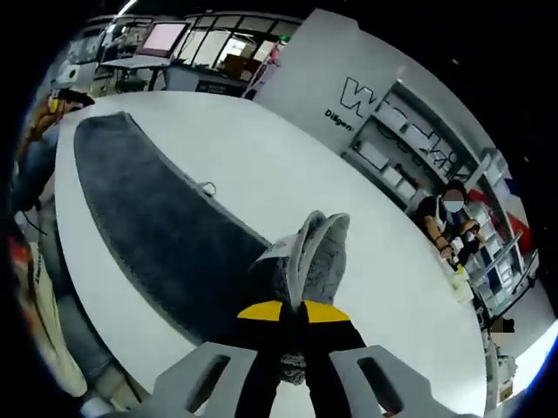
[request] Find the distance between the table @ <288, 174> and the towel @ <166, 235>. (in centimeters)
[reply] My estimate is 36.0 centimetres.
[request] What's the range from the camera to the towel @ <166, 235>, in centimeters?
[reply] 17.7 centimetres from the camera.
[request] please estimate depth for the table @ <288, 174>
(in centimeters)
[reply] Roughly 48.1 centimetres from the viewpoint.
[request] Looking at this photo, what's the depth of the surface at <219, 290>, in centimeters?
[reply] The surface at <219, 290> sits about 17.2 centimetres away.
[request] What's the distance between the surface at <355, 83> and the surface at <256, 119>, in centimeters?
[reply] 222.6 centimetres
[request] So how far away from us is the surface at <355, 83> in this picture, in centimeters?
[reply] About 201.0 centimetres.
